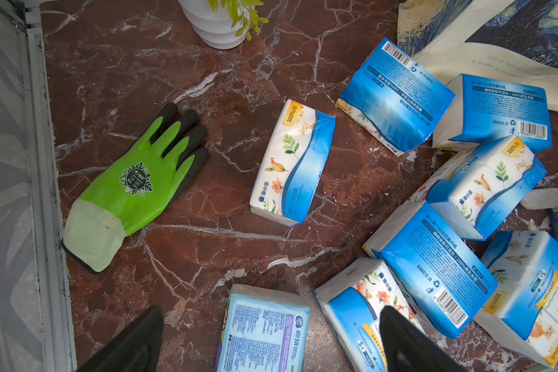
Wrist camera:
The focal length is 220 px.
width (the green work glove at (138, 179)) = 3.6 inches
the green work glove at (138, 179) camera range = 12.1 inches
